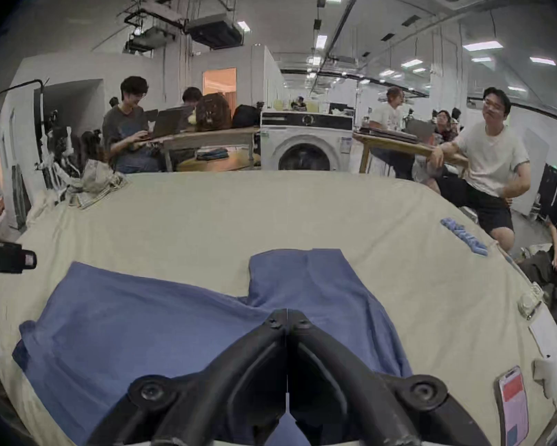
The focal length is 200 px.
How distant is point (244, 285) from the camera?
0.986ft

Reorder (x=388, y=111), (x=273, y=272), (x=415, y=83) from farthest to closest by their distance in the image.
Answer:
(x=415, y=83) > (x=388, y=111) > (x=273, y=272)

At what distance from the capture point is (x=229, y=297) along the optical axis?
0.906 feet

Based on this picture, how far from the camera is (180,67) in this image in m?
4.059

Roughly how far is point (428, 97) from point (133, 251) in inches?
289.87

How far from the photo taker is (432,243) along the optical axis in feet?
1.279

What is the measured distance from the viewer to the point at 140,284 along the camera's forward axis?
0.916ft

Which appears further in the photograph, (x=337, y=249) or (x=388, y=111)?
(x=388, y=111)

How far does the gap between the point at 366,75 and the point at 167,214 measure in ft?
26.610

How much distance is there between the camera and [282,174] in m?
0.837

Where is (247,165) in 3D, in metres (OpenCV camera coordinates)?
(-0.241, -0.451, 1.486)

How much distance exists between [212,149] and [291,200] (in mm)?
1650

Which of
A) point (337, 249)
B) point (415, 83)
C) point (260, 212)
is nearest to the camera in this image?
point (337, 249)

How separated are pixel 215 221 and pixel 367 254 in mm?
359

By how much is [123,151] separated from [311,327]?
6.086 feet

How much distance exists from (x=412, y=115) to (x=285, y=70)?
15.188ft

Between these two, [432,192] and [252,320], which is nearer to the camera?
[252,320]

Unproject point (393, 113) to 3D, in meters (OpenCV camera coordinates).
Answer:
(1.243, -1.209, 1.683)

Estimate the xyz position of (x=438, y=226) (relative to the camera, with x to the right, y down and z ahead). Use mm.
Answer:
(480, 9, 461)

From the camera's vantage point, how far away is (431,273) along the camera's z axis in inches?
12.12

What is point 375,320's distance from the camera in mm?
230

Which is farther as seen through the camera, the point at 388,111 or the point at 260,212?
the point at 388,111

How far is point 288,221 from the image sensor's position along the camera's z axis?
473 millimetres
